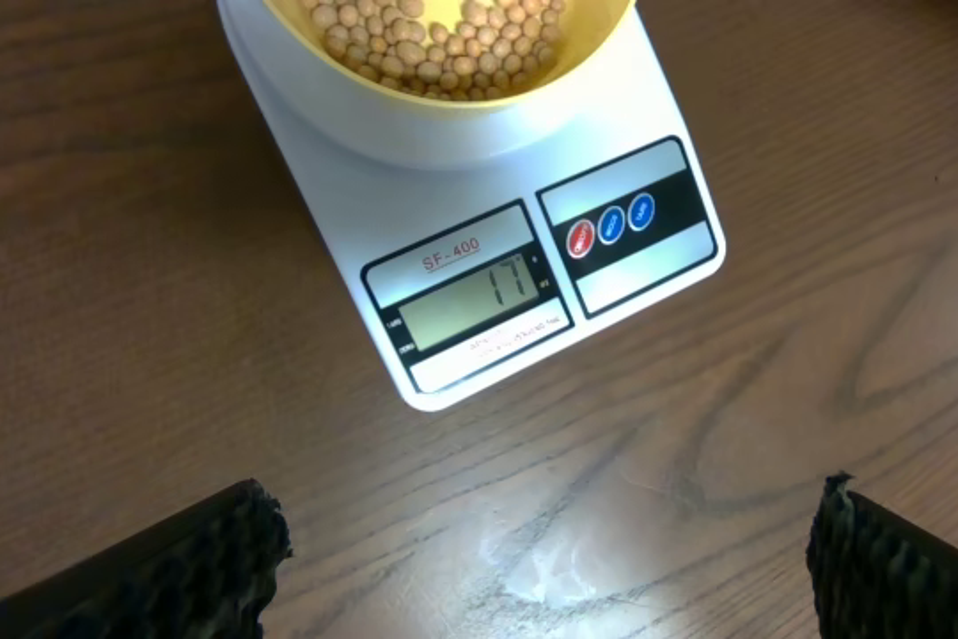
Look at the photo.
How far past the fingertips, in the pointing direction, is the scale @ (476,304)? 13.2 cm
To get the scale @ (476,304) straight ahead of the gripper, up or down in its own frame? Down
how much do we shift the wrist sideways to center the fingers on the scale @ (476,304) Left by 2.8 cm
